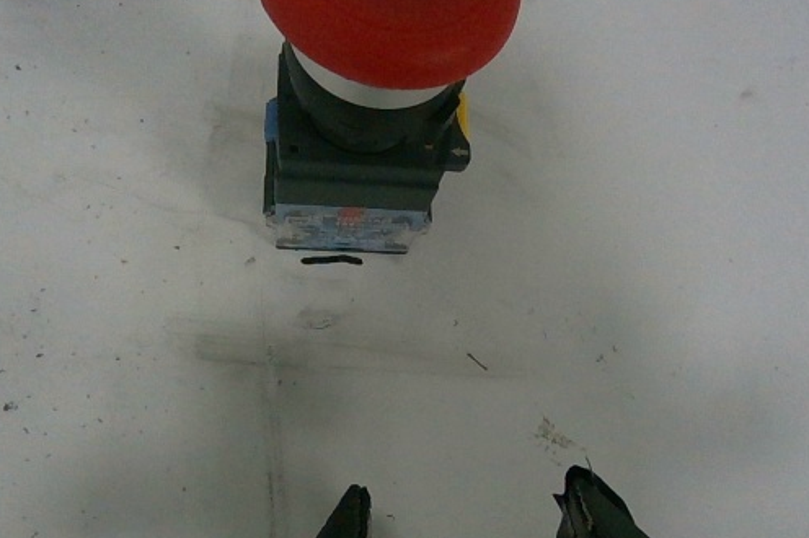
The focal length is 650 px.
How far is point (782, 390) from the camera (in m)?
0.171
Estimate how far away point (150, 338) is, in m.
0.147
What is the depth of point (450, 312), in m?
0.160
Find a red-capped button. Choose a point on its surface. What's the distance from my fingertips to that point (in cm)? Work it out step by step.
Where the fingertips would meet: at (438, 494), depth ≈ 10.0 cm
Red-capped button: at (392, 18), depth ≈ 8.7 cm
Forward = object depth - fingertip depth = 8.7 - 10.0 = -1.3 cm
Right of the fingertips ≈ -0.7 cm
Down from the fingertips ≈ -6.7 cm
Straight-line distance = √(forward² + right² + down²) = √((-1.3)² + (-0.7)² + (-6.7)²) = 6.9 cm
